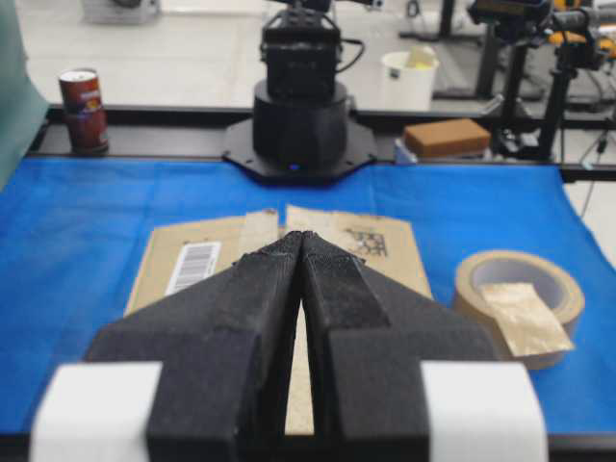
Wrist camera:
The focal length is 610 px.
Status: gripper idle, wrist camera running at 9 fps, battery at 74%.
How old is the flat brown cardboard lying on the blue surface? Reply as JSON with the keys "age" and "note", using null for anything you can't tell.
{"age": null, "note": "The photo can't show how old the cardboard is."}
Depth of pixel (313,81) from the viewer in meters? Round it.
Roughly 0.73m
What distance is the box at (184,255) from the camera at in meters? Round it.
Roughly 0.45m
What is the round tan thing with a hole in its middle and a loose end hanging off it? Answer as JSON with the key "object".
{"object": "roll of tape"}
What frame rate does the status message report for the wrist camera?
9 fps
Distance from camera: which is greater, pixel (254,118) or the roll at (520,303)?
Pixel (254,118)
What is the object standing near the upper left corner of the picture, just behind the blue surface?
It is a dark red can.
